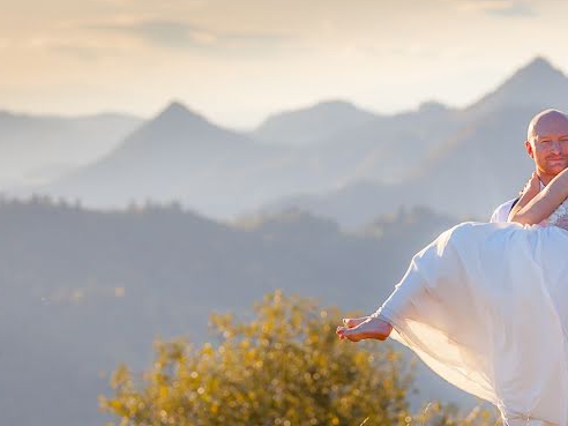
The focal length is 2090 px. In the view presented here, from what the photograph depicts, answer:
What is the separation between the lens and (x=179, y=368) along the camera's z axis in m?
48.9

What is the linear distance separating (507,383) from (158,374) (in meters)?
39.9

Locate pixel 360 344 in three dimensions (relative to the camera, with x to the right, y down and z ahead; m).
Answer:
(1.94, 3.32, 52.68)

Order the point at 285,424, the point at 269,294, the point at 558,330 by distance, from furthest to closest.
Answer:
the point at 269,294
the point at 285,424
the point at 558,330

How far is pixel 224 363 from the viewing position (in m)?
48.5

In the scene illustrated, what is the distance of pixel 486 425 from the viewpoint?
49038 millimetres

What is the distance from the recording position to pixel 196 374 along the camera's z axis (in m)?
47.3

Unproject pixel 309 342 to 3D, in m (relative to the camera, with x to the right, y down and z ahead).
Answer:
(0.60, 2.98, 48.05)

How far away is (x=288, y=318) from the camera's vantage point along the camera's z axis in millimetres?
50379

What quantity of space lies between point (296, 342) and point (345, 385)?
8.83ft

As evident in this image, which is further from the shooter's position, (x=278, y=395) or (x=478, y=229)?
(x=278, y=395)

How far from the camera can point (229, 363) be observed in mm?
48481

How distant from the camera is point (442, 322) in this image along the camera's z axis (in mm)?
9934

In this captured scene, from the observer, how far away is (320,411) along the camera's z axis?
44.4 metres

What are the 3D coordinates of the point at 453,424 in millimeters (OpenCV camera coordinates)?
(4245, 5303, 52294)

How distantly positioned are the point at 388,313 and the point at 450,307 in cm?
36

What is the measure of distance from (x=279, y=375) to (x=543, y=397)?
37.1m

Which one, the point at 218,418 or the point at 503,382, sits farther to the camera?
the point at 218,418

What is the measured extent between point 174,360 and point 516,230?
136ft

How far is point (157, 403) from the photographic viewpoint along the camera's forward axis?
47652mm

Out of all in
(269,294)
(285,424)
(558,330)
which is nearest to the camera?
(558,330)

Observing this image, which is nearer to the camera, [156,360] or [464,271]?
[464,271]

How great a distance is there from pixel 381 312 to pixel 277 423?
3493 cm
